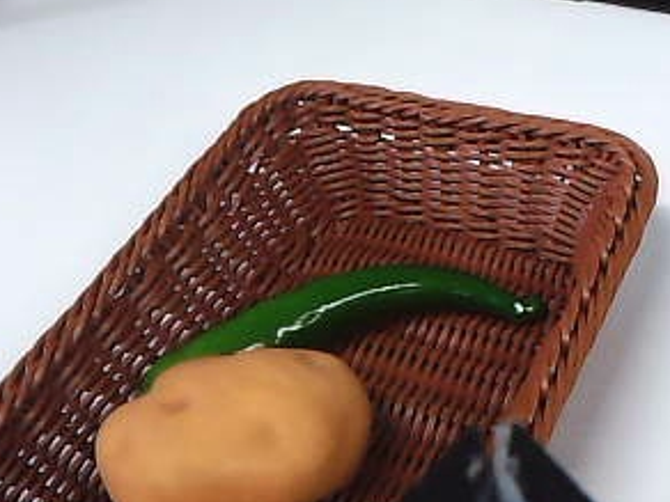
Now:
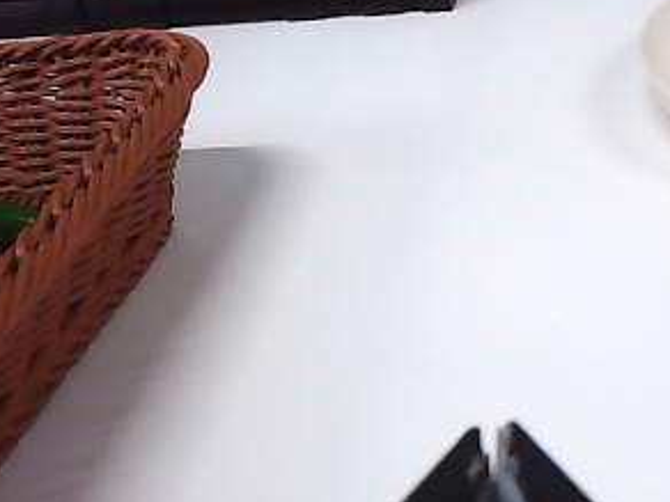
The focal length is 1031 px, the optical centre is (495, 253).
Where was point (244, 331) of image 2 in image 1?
[648, 453]
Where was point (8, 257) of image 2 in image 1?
hidden
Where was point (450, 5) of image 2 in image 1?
out of view
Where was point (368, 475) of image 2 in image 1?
out of view
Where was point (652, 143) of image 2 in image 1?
out of view
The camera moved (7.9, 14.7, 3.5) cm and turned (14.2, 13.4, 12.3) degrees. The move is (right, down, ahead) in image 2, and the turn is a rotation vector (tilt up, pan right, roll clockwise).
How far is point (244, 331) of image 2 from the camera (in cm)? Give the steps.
In image 1: (648, 453)
Lens distortion: small
Without the rotation = (648, 453) rotated by (-14.2, -13.4, -12.3) degrees = (479, 718)
Disparity in y = 718 - 331 = 387 px
Pixels from centre = 718 - 253 = 465 px
Depth = (focal length * move down - pixels from centre * move ahead) / disparity = (1031 * 14.7 - 465 * 3.5) / 387 = (15155.7 - 1627.5) / 387 = 13528.2 / 387 = 35.0 cm
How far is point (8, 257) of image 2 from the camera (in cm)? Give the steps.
In image 1: hidden, so can't triangulate
Depth ~ 26.9 cm
